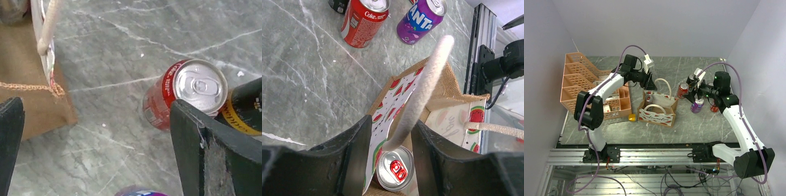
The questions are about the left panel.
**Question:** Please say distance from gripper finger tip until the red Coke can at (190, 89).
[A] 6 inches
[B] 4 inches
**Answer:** A

